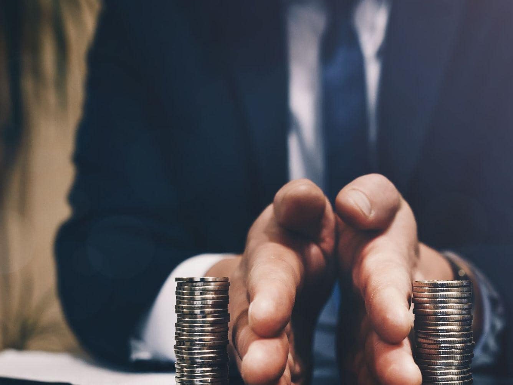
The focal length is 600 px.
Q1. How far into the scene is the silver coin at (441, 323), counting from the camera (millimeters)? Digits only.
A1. 238

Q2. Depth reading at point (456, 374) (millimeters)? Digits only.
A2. 239

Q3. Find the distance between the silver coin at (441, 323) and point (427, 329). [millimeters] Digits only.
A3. 7

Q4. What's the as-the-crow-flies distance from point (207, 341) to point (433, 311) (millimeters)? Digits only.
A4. 90

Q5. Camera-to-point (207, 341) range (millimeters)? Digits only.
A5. 236

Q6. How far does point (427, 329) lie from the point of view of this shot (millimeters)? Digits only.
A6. 242

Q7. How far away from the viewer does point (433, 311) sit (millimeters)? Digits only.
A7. 240

